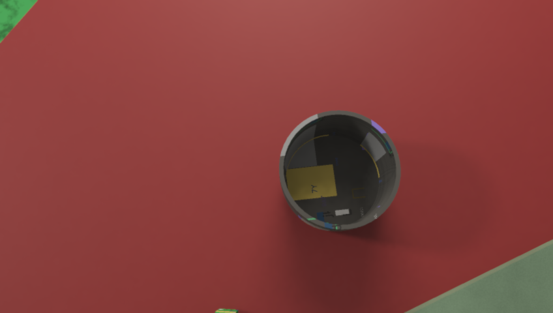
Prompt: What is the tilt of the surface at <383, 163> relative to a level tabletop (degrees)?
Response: 86°

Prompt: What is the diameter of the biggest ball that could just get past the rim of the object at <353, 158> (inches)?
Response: 2.2in

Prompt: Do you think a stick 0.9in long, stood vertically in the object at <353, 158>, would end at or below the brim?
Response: yes

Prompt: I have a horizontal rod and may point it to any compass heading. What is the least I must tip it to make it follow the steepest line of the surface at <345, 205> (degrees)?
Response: 0°

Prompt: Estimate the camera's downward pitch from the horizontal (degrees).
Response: 77°

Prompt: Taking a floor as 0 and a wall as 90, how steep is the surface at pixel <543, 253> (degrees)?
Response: 0°

